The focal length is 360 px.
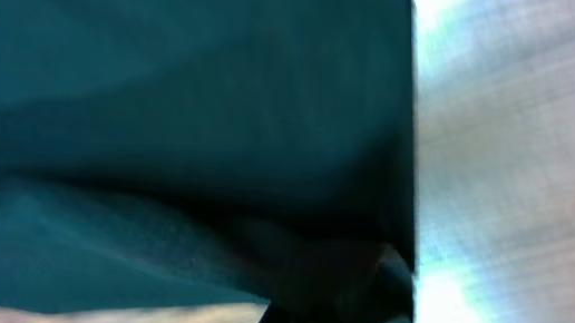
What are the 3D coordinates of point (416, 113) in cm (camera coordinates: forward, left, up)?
(17.8, -6.4, 2.4)

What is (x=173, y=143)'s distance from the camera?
22.4 centimetres

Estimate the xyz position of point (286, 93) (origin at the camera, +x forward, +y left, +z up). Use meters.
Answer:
(0.196, 0.000, 0.037)

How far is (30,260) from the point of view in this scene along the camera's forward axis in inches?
10.79

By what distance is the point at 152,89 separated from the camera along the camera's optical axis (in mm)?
221

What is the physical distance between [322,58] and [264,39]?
0.033 metres

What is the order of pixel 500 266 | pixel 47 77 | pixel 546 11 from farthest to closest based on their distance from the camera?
pixel 47 77 > pixel 500 266 > pixel 546 11

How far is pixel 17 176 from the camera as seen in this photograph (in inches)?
10.48

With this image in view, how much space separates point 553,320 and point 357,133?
0.140 meters

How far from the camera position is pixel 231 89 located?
0.206 meters

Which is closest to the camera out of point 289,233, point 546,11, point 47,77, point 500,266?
point 546,11

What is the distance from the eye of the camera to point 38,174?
0.856 ft

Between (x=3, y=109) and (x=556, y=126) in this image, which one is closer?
(x=556, y=126)

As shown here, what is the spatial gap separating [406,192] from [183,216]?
13.8cm

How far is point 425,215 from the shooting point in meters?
0.186

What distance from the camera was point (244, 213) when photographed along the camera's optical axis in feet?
0.725

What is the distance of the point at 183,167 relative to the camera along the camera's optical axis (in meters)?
0.227

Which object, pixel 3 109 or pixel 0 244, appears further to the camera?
pixel 0 244

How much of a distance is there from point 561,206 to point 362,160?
97 millimetres

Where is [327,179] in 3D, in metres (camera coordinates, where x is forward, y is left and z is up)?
(0.201, -0.022, -0.010)

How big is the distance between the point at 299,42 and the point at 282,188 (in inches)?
3.17

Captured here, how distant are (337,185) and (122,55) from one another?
14.8cm
